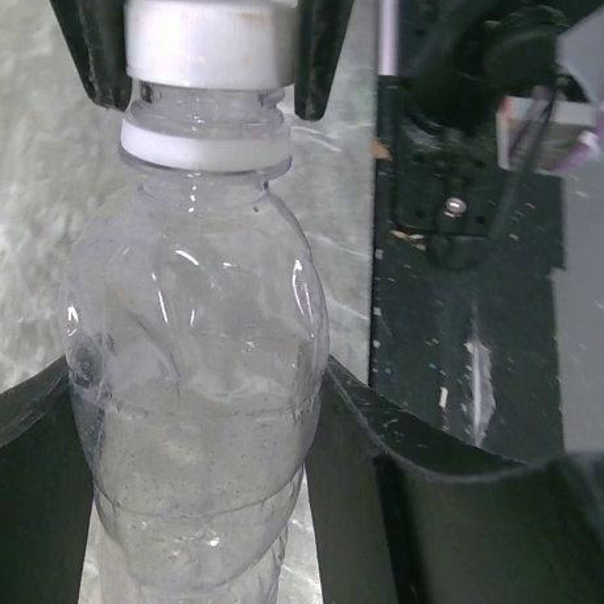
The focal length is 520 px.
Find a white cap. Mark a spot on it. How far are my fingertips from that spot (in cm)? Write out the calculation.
Where the fingertips would meet: pixel (208, 352), depth ~ 14.9 cm
White cap: pixel (209, 42), depth ~ 7.5 cm
Ahead = object depth - fingertip depth = 7.5 - 14.9 = -7.4 cm
Right of the fingertips ~ 0.3 cm
Down from the fingertips ~ -5.4 cm
Straight-line distance = sqrt(ahead**2 + right**2 + down**2) = sqrt((-7.4)**2 + 0.3**2 + (-5.4)**2) = 9.2 cm
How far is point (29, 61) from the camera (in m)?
0.38
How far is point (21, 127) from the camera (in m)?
0.36
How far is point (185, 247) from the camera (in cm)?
9.0
